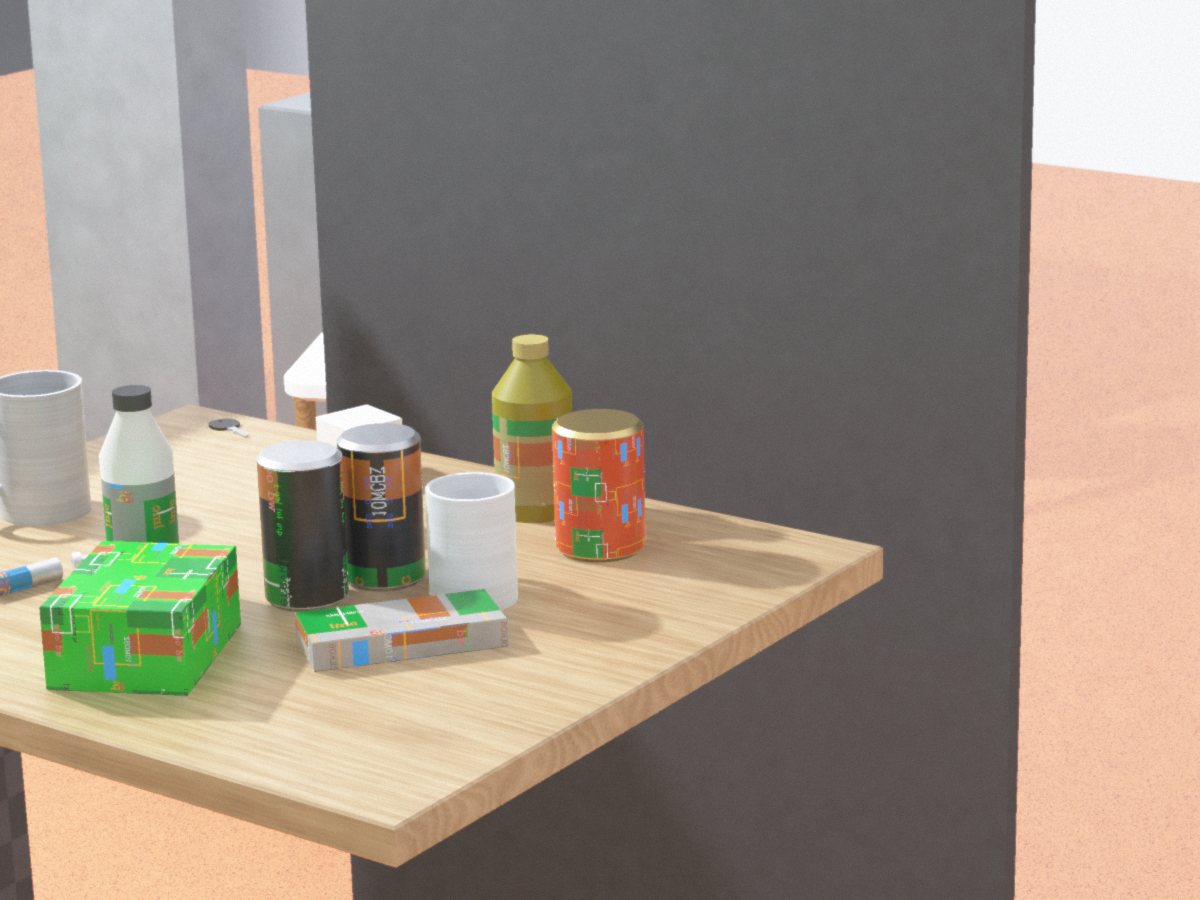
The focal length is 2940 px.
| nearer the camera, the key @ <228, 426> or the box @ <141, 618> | the box |
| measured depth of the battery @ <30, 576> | 7.7 ft |
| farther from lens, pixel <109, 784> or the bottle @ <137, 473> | pixel <109, 784> |
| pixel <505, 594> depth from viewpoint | 7.5 ft |
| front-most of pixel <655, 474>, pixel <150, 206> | pixel <655, 474> |
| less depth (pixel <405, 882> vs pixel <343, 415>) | pixel <343, 415> |
